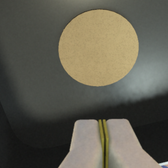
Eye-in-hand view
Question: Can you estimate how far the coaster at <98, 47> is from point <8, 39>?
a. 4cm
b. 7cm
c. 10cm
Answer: c.

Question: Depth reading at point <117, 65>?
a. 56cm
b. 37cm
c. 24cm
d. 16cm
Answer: b.

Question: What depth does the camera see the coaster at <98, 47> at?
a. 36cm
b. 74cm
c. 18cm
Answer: a.

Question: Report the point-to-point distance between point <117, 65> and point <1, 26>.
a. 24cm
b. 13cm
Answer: b.

